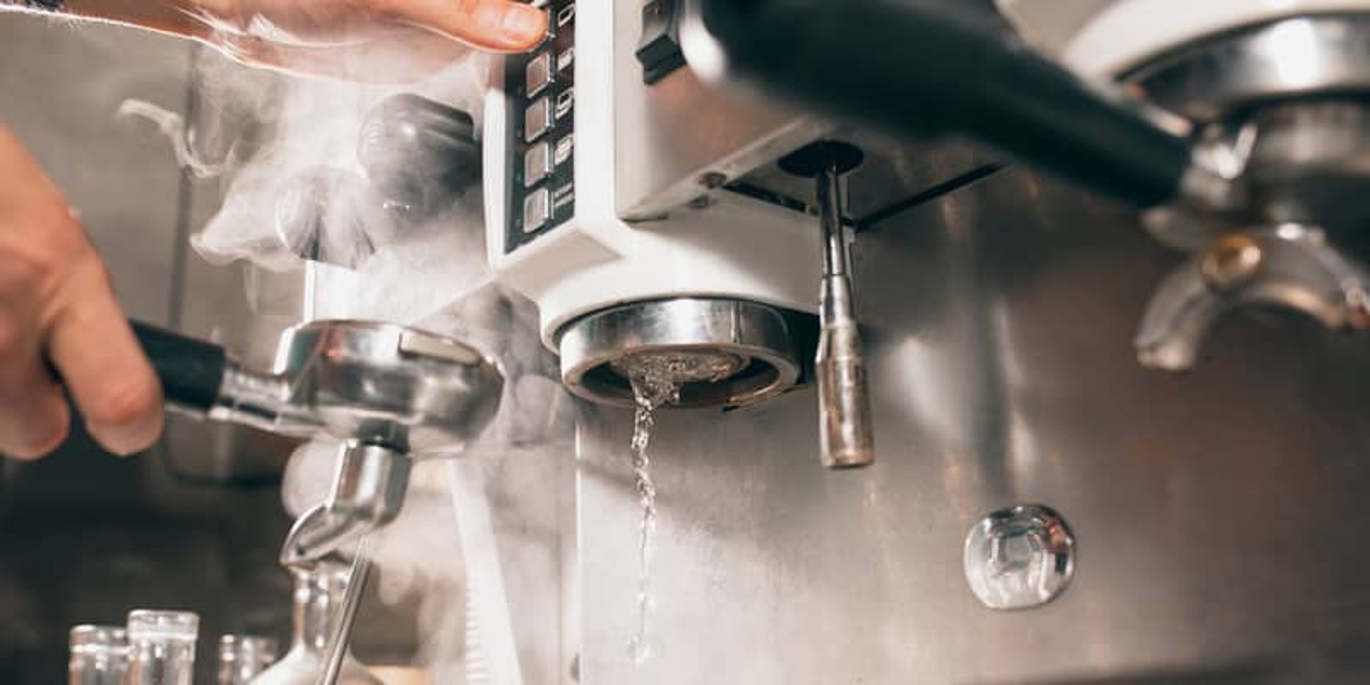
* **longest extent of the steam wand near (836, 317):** 0.100 m
